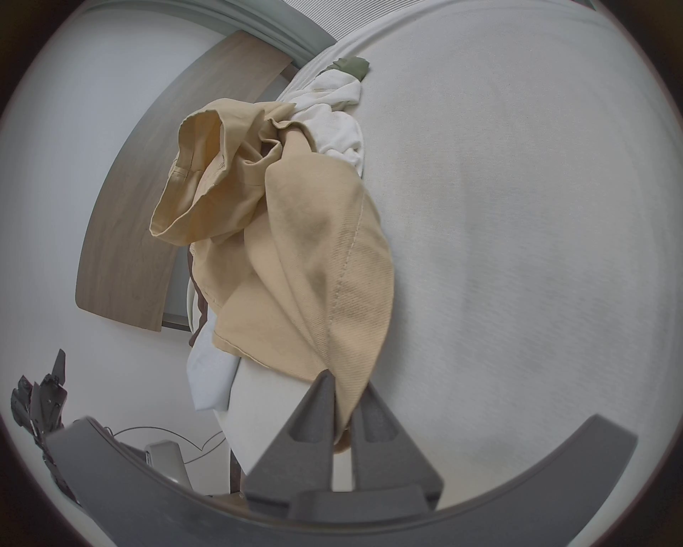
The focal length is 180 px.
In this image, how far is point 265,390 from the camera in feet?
0.469

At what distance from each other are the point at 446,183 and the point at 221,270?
230 millimetres

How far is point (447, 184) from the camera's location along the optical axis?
84mm

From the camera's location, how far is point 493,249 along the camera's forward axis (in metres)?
0.063

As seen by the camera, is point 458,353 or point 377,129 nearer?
point 458,353

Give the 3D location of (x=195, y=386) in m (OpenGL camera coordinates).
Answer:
(-0.215, -0.166, -0.202)

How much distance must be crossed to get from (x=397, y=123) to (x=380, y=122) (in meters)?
0.022

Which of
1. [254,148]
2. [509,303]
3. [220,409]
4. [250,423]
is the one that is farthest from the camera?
[220,409]

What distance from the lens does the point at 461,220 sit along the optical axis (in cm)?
7.5

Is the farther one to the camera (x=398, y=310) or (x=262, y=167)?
(x=262, y=167)

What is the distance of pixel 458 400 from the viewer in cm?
5.7

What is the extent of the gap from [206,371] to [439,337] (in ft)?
0.954

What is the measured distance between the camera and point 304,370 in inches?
4.08

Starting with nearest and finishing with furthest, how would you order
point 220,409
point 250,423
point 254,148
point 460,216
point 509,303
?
1. point 509,303
2. point 460,216
3. point 254,148
4. point 250,423
5. point 220,409

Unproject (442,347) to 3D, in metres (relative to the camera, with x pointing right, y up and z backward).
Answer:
(0.042, -0.030, -0.068)

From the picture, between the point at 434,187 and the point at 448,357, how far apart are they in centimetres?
8.5

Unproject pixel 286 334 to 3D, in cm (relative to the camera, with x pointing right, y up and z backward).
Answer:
(-3.7, -4.0, -11.7)

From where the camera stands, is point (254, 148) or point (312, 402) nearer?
point (312, 402)

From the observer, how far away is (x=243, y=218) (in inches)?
6.02

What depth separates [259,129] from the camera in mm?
126

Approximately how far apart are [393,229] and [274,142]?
0.397ft

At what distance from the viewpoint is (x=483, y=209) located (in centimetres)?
6.9
